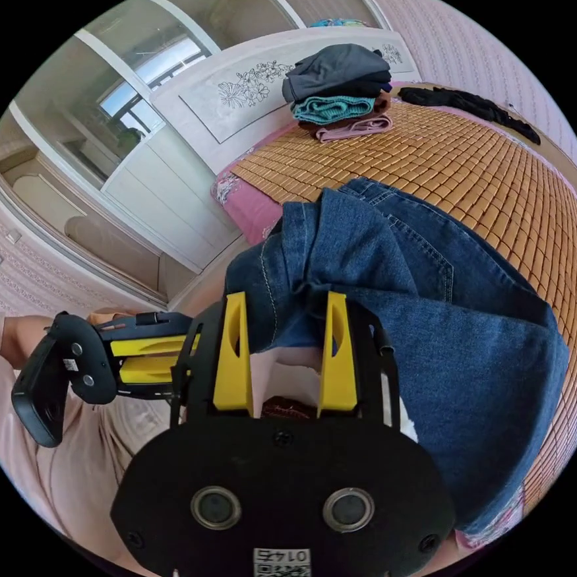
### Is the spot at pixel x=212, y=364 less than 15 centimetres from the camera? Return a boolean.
true

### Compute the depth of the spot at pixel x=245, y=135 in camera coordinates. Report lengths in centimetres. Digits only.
63.3

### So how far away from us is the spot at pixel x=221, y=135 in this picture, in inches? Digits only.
23.2

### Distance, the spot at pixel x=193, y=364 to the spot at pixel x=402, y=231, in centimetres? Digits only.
26.0

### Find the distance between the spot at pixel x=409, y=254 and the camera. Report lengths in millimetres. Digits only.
198

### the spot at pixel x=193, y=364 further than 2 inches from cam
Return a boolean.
true

